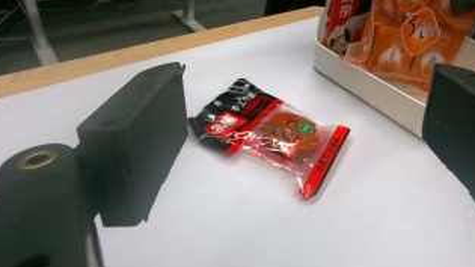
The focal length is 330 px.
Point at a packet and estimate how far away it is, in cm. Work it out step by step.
Pixel: (248, 122)
Edge pixels: (211, 101), (331, 165)
Apparent size = sqrt((331 - 211)**2 + (165 - 101)**2) = 136 px
Real size ~ 15.5 cm
Depth = focal length * real size / apparent size = 330 * 15.5 / 136 = 37.6 cm
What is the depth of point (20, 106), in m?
0.34
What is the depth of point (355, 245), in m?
0.27
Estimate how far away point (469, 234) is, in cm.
30.2
